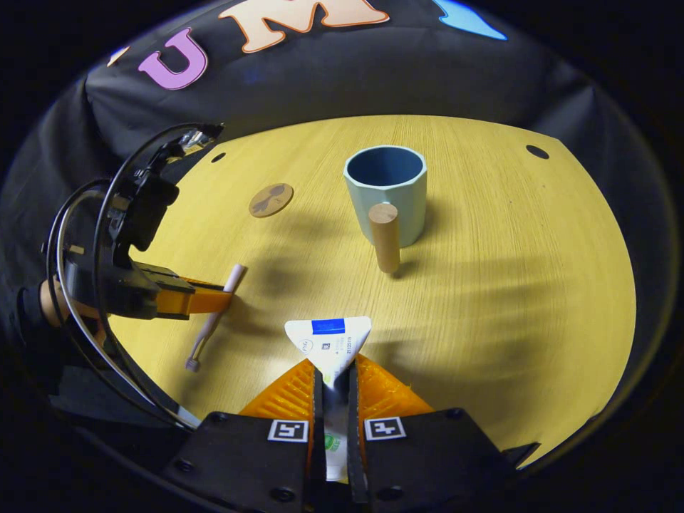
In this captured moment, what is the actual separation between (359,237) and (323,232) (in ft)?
0.17

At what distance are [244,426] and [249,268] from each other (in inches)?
10.81

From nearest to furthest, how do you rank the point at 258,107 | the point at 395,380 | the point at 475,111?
the point at 395,380 < the point at 475,111 < the point at 258,107

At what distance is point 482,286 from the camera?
0.716 ft

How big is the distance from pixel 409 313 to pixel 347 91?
57.9 centimetres

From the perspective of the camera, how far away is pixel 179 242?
0.39m

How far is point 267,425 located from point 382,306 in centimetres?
19.1

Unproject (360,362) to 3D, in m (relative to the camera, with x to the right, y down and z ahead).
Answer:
(0.012, 0.073, 0.126)

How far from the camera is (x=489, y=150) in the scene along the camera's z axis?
1.085ft

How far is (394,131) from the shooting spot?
42.0 cm

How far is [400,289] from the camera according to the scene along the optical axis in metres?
0.24

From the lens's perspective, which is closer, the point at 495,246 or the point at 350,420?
the point at 350,420

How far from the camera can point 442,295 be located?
0.740ft

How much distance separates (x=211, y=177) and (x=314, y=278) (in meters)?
0.47

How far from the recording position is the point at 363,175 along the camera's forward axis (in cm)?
23.9

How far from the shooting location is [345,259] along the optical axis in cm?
27.9

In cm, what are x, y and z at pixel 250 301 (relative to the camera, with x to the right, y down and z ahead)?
(-12.0, 6.7, 27.8)

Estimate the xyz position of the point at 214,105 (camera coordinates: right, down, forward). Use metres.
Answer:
(-0.376, -0.518, 0.456)

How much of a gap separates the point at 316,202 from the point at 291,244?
0.09 m

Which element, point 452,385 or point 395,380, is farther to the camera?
point 452,385

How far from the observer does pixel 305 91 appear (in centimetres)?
43.4

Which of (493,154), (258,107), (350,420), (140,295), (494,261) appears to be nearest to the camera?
(350,420)
